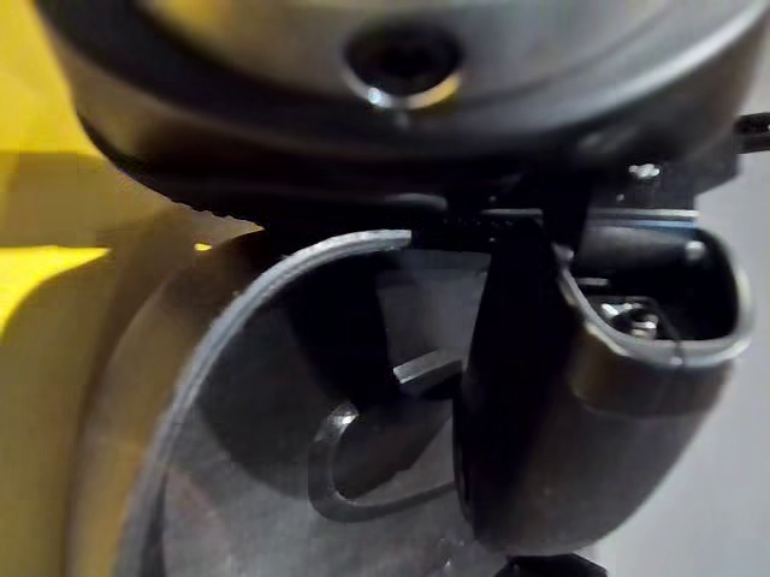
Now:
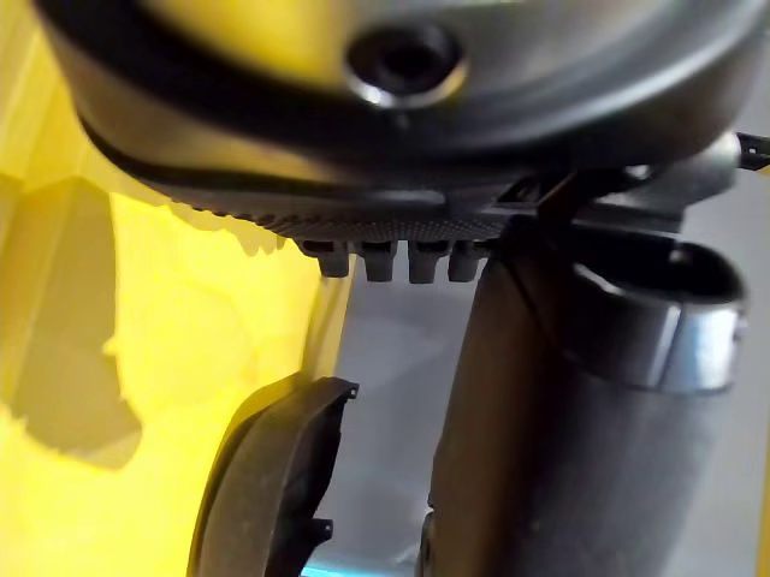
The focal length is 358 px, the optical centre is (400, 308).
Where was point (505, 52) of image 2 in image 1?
moved
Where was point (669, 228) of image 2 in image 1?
on the gripper
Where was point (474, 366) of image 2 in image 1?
on the gripper
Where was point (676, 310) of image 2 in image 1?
moved
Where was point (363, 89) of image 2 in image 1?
moved
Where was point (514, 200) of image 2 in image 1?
on the gripper
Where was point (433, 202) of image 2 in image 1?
on the gripper
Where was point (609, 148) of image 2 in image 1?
on the gripper
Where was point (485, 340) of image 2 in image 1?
on the gripper
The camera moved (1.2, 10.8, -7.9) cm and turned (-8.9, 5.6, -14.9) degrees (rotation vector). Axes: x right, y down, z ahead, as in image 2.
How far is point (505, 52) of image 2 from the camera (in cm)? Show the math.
Same point in image 1: it moved, so can't triangulate
Estimated depth: about 4.6 cm
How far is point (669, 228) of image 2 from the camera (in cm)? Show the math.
Same point in image 1: it moves with the camera, so can't triangulate
Estimated depth: about 5.7 cm
